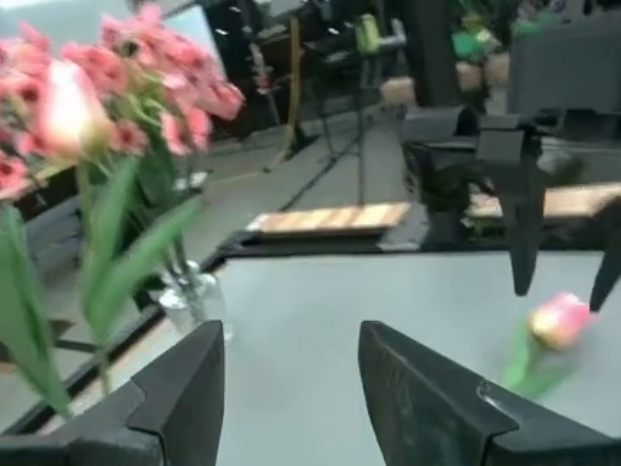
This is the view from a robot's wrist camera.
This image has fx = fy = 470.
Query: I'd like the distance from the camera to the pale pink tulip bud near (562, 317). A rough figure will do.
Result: The camera is 37 cm from the pale pink tulip bud near (562, 317).
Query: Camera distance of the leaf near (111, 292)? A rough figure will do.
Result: Depth: 26 cm.
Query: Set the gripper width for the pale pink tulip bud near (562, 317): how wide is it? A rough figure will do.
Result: Best guess: 5 cm.
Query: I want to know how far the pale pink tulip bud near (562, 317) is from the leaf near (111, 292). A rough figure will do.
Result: About 35 cm apart.
